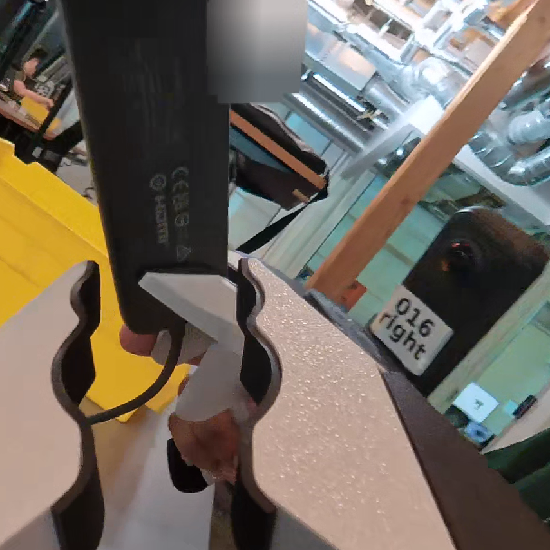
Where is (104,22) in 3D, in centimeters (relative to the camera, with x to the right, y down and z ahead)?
(-4.1, -5.8, 12.0)

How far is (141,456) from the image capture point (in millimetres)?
360

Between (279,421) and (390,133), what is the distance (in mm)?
5342

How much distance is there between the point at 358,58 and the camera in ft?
17.776

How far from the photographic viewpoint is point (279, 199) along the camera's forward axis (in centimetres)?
265.9

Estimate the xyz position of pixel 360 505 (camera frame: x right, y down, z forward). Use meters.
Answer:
(0.011, 0.032, 0.072)

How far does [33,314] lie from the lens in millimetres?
100

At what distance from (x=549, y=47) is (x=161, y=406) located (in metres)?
3.721

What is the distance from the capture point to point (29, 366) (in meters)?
0.086

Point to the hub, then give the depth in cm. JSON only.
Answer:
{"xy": [147, 126], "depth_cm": 13.8}

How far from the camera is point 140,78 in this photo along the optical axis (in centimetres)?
13.0

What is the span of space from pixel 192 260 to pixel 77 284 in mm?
62

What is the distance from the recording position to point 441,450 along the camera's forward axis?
0.272ft

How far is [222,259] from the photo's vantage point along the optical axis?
0.588 ft
